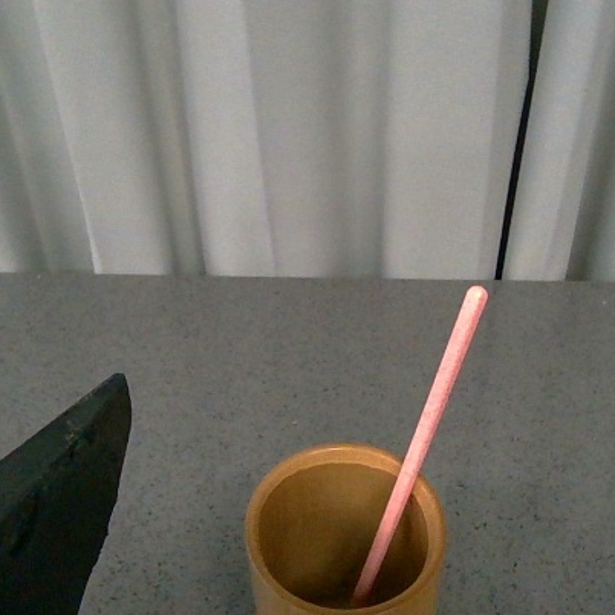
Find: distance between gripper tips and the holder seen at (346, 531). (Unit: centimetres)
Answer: around 23.2 centimeters
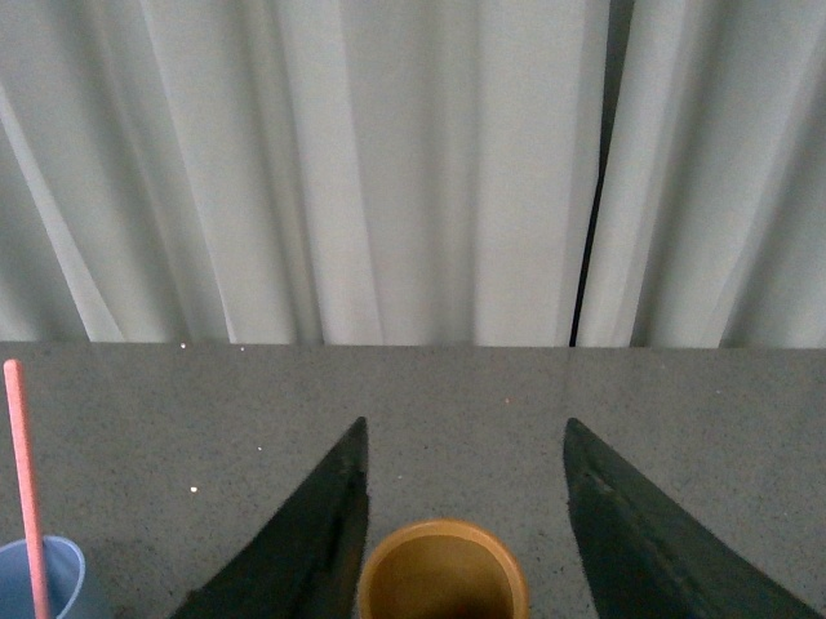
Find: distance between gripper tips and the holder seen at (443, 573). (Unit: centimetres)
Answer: around 22.9 centimeters
